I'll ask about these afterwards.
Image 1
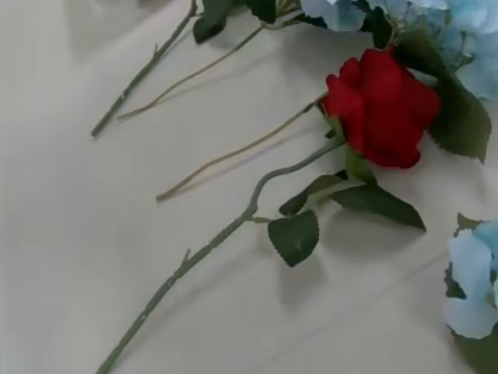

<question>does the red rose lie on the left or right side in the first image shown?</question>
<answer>right</answer>
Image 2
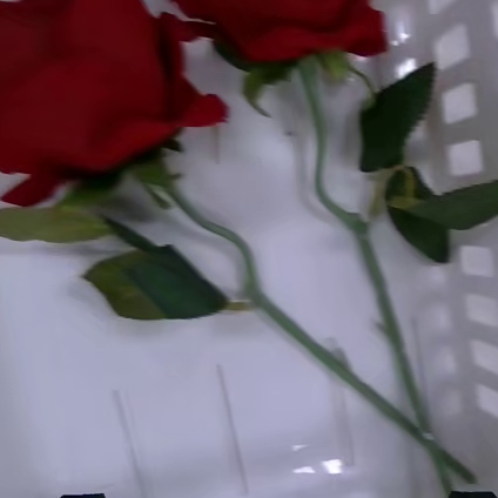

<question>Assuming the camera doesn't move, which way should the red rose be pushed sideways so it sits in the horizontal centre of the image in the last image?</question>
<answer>right</answer>
